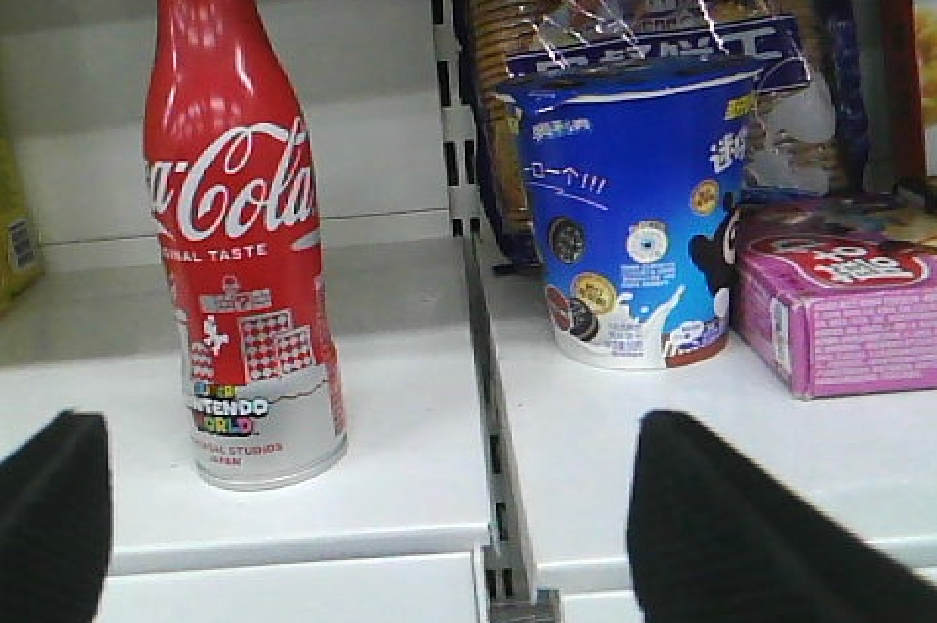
the slim red Coca-Cola bottle at 228,161 distance from fingertips: 17.6 centimeters
